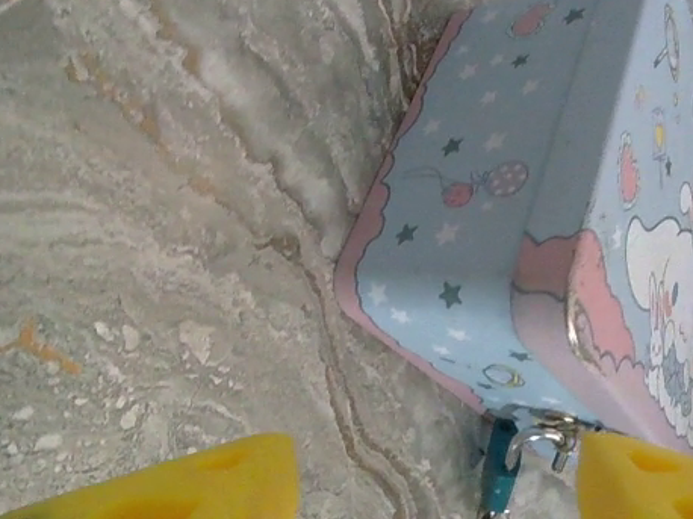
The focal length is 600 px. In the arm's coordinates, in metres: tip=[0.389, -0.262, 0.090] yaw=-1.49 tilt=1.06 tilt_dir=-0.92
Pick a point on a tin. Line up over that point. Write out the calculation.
Tin: pixel (574, 183)
Spot straight below the gripper: (167, 402)
Gap right in the image ~ 0.058 m
Gap up in the image ~ 0.050 m
Image right, in the arm's axes = (cos(yaw), sin(yaw)) = (cos(-1.49), sin(-1.49)) = (0.081, -0.997)
Image up, in the arm's axes = (-sin(yaw), cos(yaw)) = (0.997, 0.081)
Move = gap right * image right + gap up * image up = 0.058 * (0.081, -0.997) + 0.050 * (0.997, 0.081) = (0.055, -0.054) m
New position = tip + move = (0.389, -0.262) + (0.055, -0.054) = (0.444, -0.316) m
Distance to move = sqrt(0.055**2 + (-0.054)**2) = 0.077 m
Lined up to begin with (within 0.02 m)? 0.077 >= 0.02, so no
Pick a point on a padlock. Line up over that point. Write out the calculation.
Padlock: pixel (501, 468)
Spot straight below the gripper: (167, 402)
Gap right in the image ~ 0.128 m
Gap up in the image ~ -0.046 m
Image right, in the arm's axes = (cos(yaw), sin(yaw)) = (cos(-1.49), sin(-1.49)) = (0.081, -0.997)
Image up, in the arm's axes = (-sin(yaw), cos(yaw)) = (0.997, 0.081)
Move = gap right * image right + gap up * image up = 0.128 * (0.081, -0.997) + (-0.046) * (0.997, 0.081) = (-0.035, -0.131) m
New position = tip + move = (0.389, -0.262) + (-0.035, -0.131) = (0.354, -0.393) m
Distance to move = sqrt((-0.035)**2 + (-0.131)**2) = 0.136 m
Lined up to begin with (within 0.02 m)? 0.136 >= 0.02, so no
